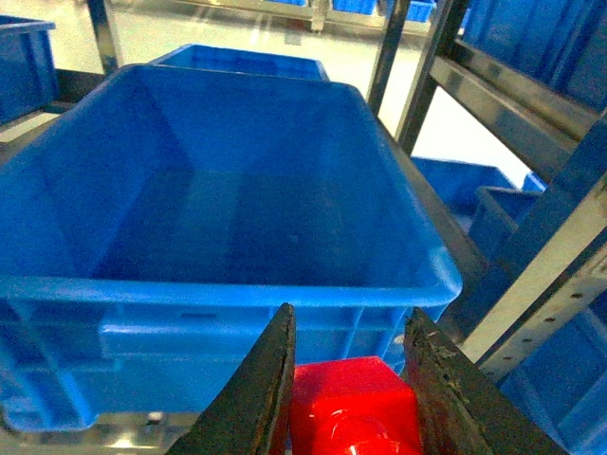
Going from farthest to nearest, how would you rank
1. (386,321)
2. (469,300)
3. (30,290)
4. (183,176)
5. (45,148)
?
(183,176) → (469,300) → (45,148) → (386,321) → (30,290)

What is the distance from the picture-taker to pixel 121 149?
47.6cm

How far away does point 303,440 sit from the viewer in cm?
7.8

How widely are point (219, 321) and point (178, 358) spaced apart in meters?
0.041

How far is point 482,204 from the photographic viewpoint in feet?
2.573

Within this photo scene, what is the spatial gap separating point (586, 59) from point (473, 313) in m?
0.403

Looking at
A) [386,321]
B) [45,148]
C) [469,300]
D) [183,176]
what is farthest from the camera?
[183,176]

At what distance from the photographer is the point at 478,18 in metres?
0.876

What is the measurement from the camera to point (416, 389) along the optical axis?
86 mm

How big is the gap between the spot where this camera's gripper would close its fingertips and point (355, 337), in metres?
0.148

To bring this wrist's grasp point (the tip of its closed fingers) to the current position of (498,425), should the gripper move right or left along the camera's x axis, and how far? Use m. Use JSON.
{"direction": "right", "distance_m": 0.023}

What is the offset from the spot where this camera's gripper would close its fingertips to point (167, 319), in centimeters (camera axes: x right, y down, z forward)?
(-8.8, 2.4, 10.9)

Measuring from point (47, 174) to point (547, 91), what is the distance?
634 mm

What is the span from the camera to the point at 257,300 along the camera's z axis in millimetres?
200

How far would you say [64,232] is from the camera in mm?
345

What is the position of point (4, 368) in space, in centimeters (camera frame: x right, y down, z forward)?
(-18.3, 8.0, 22.5)

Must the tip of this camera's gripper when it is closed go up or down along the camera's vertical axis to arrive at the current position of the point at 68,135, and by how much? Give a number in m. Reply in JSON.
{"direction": "up", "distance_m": 0.117}

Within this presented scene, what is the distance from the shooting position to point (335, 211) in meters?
0.584

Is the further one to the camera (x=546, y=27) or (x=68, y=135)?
(x=546, y=27)

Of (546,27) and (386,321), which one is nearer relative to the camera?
(386,321)

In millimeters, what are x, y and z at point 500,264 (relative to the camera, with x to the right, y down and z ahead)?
(185, 29, 368)

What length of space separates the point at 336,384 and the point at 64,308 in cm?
18.0

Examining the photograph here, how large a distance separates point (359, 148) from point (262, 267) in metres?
0.193

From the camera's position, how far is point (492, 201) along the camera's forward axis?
75.0 cm

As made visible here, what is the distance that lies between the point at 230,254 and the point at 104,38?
714 millimetres

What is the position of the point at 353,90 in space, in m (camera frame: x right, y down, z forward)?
(0.063, -0.214, 0.560)

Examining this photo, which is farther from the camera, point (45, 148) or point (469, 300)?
point (469, 300)
